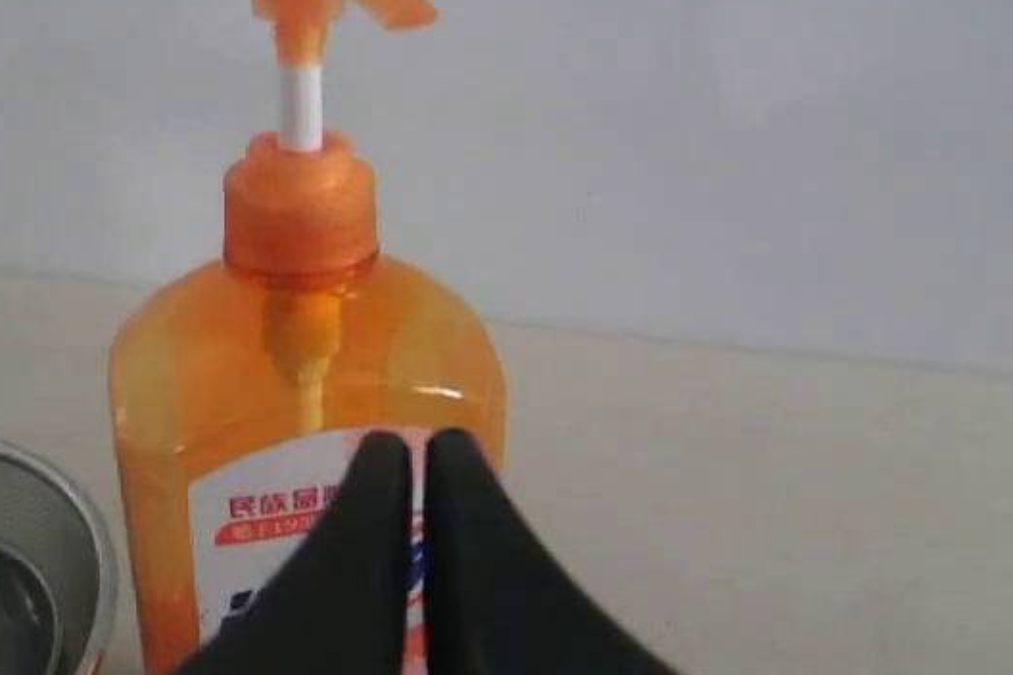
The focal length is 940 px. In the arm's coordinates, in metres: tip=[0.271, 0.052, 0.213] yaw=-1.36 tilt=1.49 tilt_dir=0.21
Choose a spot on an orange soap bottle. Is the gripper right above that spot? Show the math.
Orange soap bottle: at (204, 378)
Going straight down, the gripper lands: below the picture
Error right in the picture ≈ -0.049 m
Error up in the picture ≈ 0.079 m
Picture right, in the arm's axes = (cos(yaw), sin(yaw)) = (cos(-1.36), sin(-1.36)) = (0.209, -0.978)
Picture up, in the arm's axes = (-sin(yaw), cos(yaw)) = (0.978, 0.209)
Move = error right × picture right + error up × picture up = -0.049 × (0.209, -0.978) + 0.079 × (0.978, 0.209) = (0.067, 0.064) m
Target = tip + move = (0.271, 0.052) + (0.067, 0.064) = (0.338, 0.116) m
Distance to move = √(0.067² + 0.064²) = 0.093 m
Lined up (within 0.02 m)? 0.093 ≥ 0.02, so no
